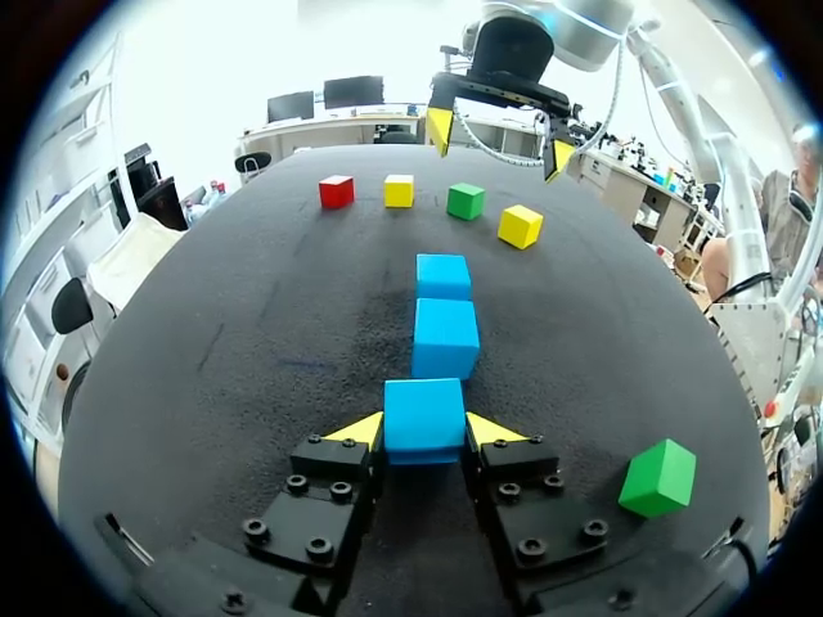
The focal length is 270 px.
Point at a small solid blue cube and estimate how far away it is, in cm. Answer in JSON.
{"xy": [444, 279], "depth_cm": 15.1}
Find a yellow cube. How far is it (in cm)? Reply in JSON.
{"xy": [521, 224], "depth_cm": 22.7}
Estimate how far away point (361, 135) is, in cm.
241.2
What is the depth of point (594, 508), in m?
0.087
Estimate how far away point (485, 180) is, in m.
0.391
